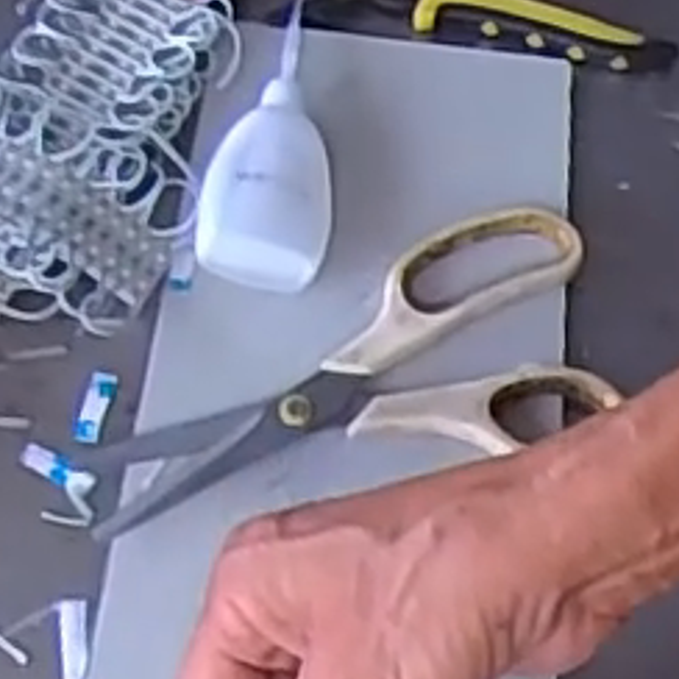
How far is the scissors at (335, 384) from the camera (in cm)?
52.2
